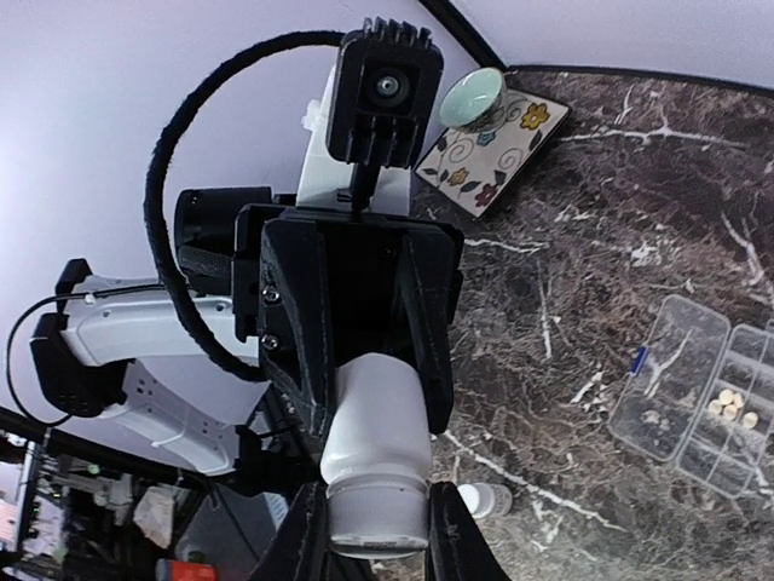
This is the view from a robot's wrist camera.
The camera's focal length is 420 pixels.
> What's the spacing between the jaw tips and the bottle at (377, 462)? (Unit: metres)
Distance from the claw tips to the bottle at (377, 462) is estimated at 0.012 m.
